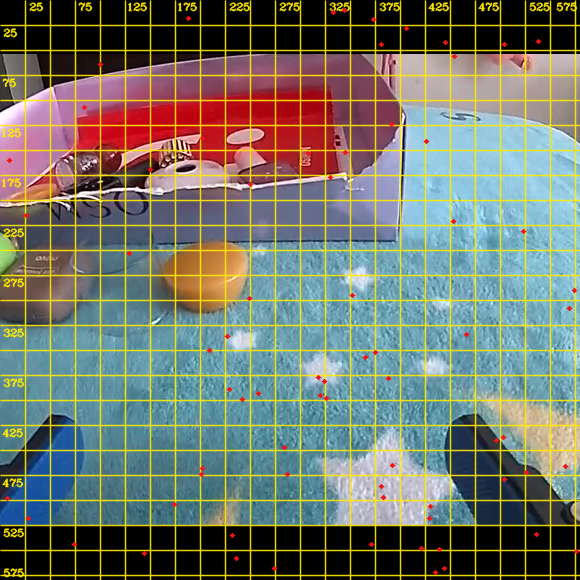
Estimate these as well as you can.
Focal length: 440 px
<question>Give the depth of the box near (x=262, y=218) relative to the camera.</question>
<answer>~21.0 centimetres</answer>
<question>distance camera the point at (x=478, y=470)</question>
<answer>~8.6 centimetres</answer>
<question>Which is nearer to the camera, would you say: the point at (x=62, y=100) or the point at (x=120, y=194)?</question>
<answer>The point at (x=120, y=194)</answer>
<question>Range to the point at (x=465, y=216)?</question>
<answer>~23.8 centimetres</answer>
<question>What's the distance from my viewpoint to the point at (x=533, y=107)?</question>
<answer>~114.9 centimetres</answer>
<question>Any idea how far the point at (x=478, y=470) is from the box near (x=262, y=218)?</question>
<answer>~15.5 centimetres</answer>
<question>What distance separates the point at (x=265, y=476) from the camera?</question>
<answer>~12.2 centimetres</answer>
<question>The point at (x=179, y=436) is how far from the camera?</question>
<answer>~13.4 centimetres</answer>
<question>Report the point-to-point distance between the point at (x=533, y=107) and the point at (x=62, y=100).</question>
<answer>~132.2 centimetres</answer>
